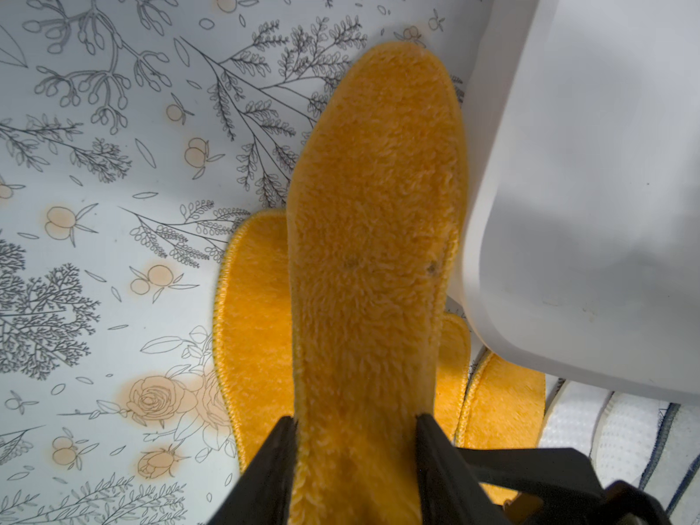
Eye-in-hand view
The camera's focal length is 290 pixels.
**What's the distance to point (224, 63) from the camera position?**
14.4 centimeters

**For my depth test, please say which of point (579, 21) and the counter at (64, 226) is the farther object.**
Point (579, 21)

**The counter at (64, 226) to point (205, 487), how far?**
16.1 centimeters

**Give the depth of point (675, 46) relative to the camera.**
20.2 centimeters

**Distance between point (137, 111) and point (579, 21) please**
25.6 centimeters

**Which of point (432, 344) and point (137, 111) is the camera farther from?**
Point (137, 111)

